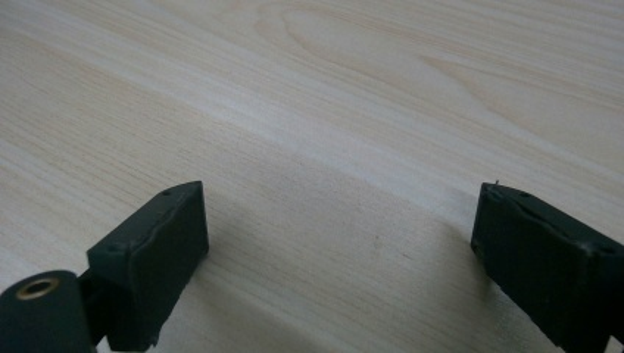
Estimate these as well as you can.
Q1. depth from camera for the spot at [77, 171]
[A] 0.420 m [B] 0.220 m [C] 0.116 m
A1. [C]

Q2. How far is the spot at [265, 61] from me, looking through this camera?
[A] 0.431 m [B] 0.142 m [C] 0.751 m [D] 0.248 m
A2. [B]

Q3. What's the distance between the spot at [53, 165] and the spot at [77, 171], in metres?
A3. 0.010 m.

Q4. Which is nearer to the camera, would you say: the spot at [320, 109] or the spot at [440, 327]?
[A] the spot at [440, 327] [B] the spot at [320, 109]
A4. [A]

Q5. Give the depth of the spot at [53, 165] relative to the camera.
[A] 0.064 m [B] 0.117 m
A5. [B]

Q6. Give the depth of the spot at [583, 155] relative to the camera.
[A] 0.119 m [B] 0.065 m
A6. [A]

